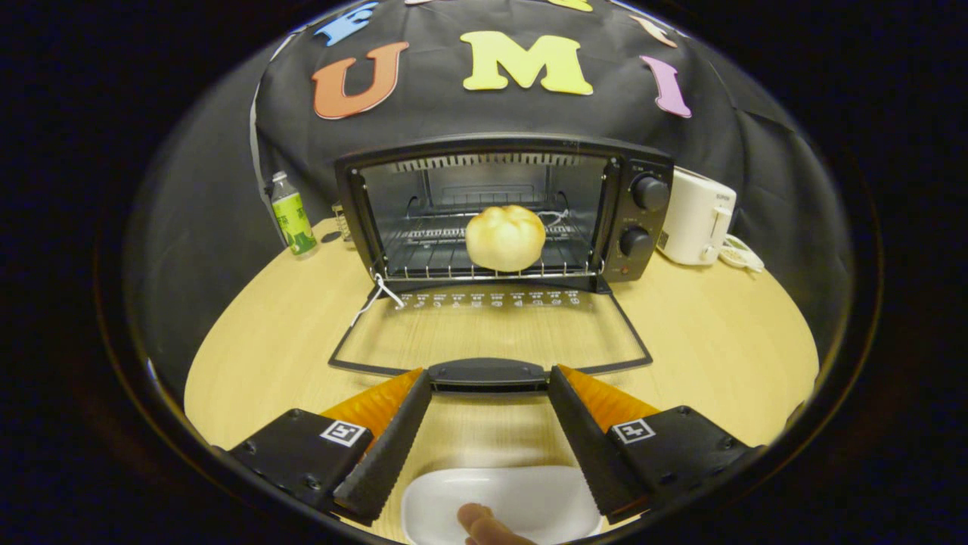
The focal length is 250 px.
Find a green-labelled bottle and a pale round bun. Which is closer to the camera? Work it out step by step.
Green-labelled bottle: pixel (293, 216), depth ≈ 33.6 cm
Pale round bun: pixel (504, 238), depth ≈ 19.6 cm
Comparison: 19.6 < 33.6
Closer: pale round bun
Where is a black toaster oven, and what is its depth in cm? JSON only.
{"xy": [588, 150], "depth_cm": 16.9}
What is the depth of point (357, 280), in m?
0.336
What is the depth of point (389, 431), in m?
0.078
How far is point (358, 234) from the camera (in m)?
0.226
